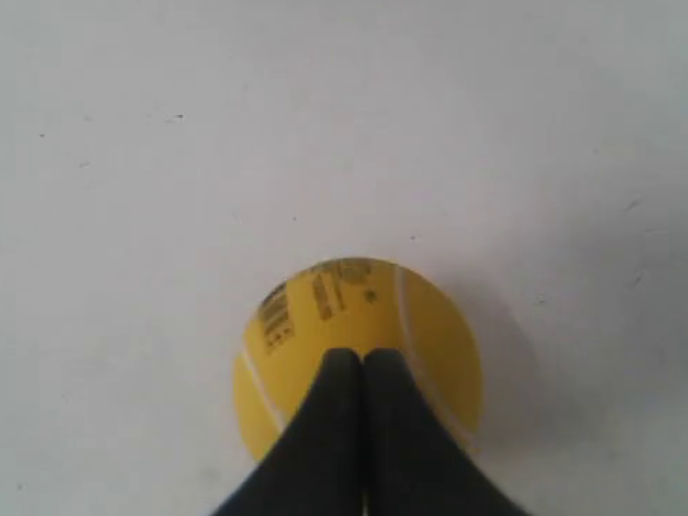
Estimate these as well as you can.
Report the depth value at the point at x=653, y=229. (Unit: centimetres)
around 20.1 centimetres

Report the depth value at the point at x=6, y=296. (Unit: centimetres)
around 22.1 centimetres

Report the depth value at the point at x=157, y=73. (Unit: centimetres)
around 25.1 centimetres

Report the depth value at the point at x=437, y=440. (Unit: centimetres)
around 8.7 centimetres

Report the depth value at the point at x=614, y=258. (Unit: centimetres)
around 19.9 centimetres

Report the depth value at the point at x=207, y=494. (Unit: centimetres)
around 18.9 centimetres

